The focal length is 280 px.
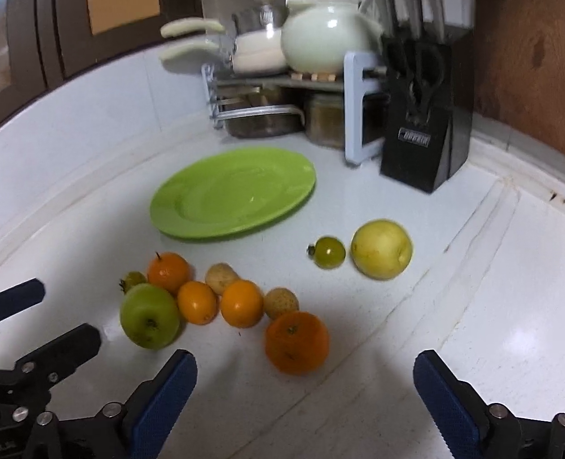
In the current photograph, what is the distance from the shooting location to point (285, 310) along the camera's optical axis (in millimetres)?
191

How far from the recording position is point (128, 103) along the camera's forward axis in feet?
1.604

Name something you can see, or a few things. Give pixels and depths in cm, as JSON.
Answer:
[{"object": "big orange", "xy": [297, 342], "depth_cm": 15.5}, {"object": "yellow fruit", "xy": [382, 249], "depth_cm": 20.2}]

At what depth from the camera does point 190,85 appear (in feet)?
1.847

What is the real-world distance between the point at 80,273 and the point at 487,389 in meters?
0.447

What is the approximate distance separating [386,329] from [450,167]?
26.9 centimetres

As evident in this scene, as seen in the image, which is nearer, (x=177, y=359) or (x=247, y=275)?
(x=177, y=359)

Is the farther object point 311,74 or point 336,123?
point 336,123

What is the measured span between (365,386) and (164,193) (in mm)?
348

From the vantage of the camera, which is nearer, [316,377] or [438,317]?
[316,377]

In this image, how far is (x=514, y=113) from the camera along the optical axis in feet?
0.929

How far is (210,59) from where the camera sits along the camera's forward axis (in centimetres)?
55.6

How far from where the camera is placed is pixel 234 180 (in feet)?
1.293

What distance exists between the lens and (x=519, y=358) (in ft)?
0.461

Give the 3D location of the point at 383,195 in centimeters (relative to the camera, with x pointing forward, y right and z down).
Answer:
(33.2, 12.5, -4.6)

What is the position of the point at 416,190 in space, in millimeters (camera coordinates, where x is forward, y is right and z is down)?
(336, 175, -57)

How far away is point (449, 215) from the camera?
0.288 m

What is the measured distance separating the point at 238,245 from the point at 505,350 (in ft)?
0.884
